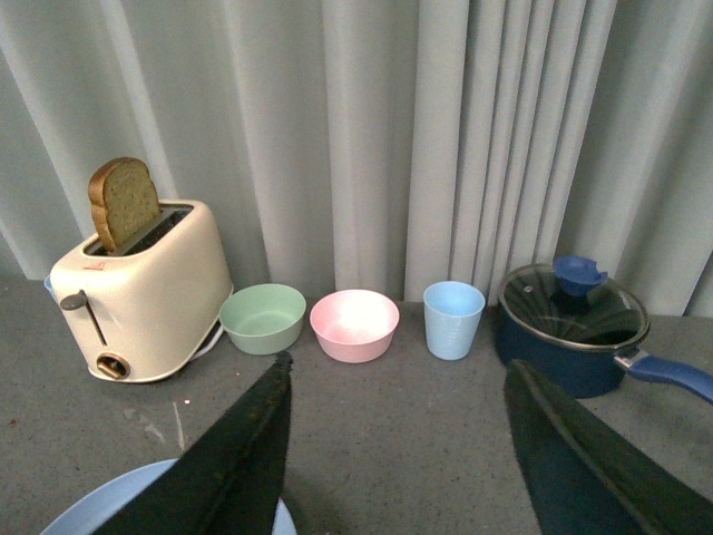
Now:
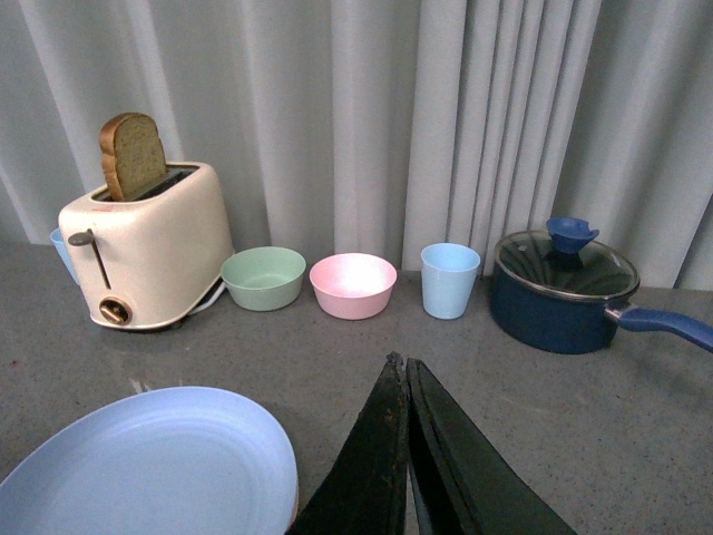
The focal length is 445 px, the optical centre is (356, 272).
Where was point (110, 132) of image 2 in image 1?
[99, 183]
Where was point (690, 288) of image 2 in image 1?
[700, 315]
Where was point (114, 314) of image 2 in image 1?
[111, 370]
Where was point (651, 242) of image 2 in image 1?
[660, 270]
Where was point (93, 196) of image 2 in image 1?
[84, 249]
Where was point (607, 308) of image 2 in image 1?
[617, 356]
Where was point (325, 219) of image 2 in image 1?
[325, 250]
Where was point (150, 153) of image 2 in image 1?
[142, 196]
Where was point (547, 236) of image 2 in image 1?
[553, 272]
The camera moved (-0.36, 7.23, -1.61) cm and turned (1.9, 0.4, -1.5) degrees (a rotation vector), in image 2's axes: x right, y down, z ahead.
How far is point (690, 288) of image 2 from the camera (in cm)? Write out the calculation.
Match in image 1: (700, 315)
Lens distortion: small
With the camera's turn undone = (700, 315) rotated by (-1.9, -0.4, 1.5) degrees = (695, 339)
Parallax in y = 339 − 288 = 51 px
Pixels from centre = 339 − 272 = 67 px
Depth = (focal length × move down − pixels from centre × move ahead) / parallax = (445 × 7.23 − 67 × (-1.61)) / 51 = (3217.35 − (-107.87)) / 51 = 3325.22 / 51 = 65.2 cm
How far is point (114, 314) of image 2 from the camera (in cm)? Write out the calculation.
Match in image 1: (111, 370)
Lens distortion: small
With the camera's turn undone = (111, 370) rotated by (-1.9, -0.4, 1.5) degrees = (102, 379)
Parallax in y = 379 − 314 = 65 px
Pixels from centre = 379 − 272 = 107 px
Depth = (focal length × move down − pixels from centre × move ahead) / parallax = (445 × 7.23 − 107 × (-1.61)) / 65 = (3217.35 − (-172.27)) / 65 = 3389.62 / 65 = 52.1 cm
